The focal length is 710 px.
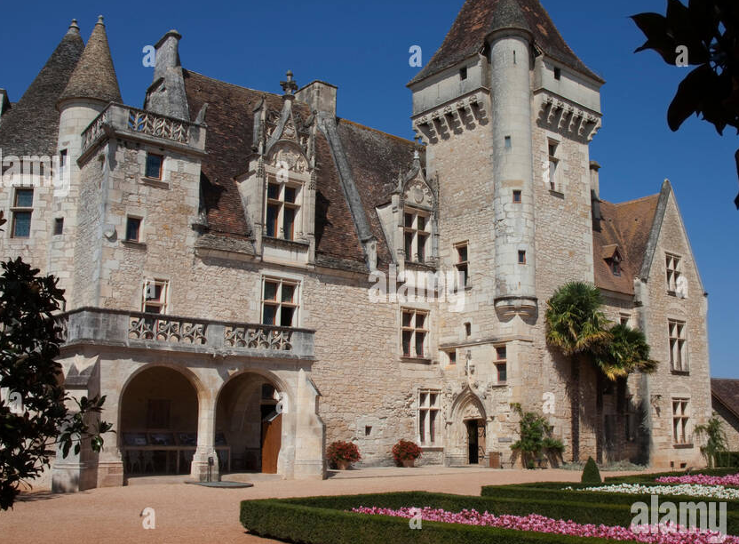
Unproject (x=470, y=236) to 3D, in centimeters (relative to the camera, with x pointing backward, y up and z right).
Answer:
(-2661, 133, 380)

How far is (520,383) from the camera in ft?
78.5

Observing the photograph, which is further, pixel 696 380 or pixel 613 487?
pixel 696 380

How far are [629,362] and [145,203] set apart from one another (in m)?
17.1

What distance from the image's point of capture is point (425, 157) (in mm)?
30513

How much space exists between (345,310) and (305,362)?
13.2 ft

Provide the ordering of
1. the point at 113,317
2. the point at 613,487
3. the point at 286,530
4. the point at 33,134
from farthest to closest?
the point at 33,134 > the point at 113,317 > the point at 613,487 > the point at 286,530

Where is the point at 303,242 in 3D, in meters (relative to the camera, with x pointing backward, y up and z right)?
(-23.65, 0.95, -2.14)

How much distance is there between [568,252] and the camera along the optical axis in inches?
1053

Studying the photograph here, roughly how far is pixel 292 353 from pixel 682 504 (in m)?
12.0

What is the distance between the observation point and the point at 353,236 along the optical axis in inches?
1024

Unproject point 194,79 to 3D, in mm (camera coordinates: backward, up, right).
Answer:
(-26150, 6724, -6103)

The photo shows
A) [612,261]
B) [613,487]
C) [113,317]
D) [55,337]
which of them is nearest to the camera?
[55,337]

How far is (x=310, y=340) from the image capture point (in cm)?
2099

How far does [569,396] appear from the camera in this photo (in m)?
25.6

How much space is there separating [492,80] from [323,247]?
9065mm

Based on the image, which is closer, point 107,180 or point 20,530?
point 20,530

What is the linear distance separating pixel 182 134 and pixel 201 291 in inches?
179

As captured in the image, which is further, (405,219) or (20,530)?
(405,219)

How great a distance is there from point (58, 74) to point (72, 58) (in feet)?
2.97

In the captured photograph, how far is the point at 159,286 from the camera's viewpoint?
2060 centimetres

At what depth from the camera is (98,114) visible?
73.4 ft

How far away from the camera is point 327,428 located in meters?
23.2
